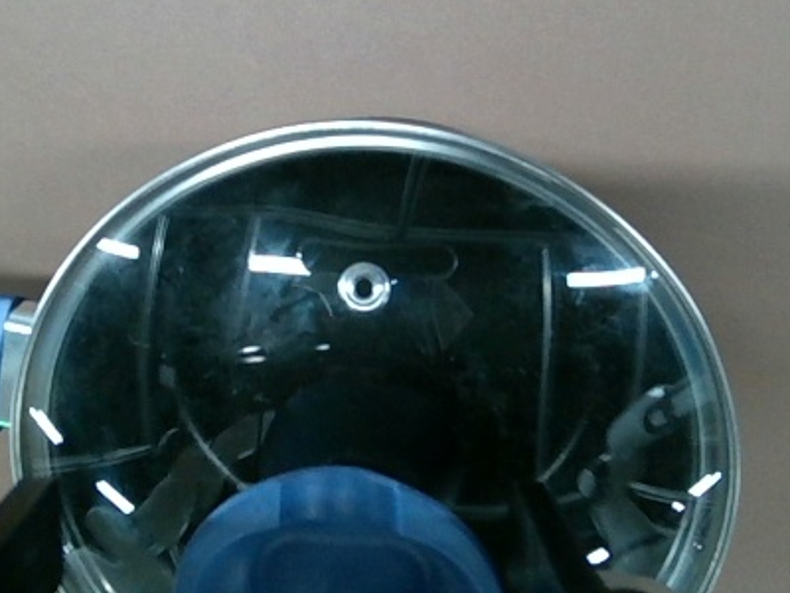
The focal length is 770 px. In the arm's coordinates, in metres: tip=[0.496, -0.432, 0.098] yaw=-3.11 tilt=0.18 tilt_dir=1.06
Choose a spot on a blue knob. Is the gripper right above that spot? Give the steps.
Blue knob: at (342, 582)
Spot straight below the gripper: (288, 495)
Gap right in the picture ≈ 0.014 m
Gap up in the picture ≈ 0.000 m
Picture right, in the arm's axes = (cos(yaw), sin(yaw)) = (cos(-3.11), sin(-3.11)) = (-1.000, -0.032)
Picture up, in the arm's axes = (-sin(yaw), cos(yaw)) = (0.032, -1.000)
Move = gap right * picture right + gap up * picture up = 0.014 * (-1.000, -0.032) + 0.000 * (0.032, -1.000) = (-0.014, 0.000) m
New position = tip + move = (0.496, -0.432) + (-0.014, 0.000) = (0.482, -0.432) m
Length of the move = sqrt((-0.014)^2 + 0.000^2) = 0.014 m
Lined up (within 0.02 m)? 0.014 < 0.02, so yes
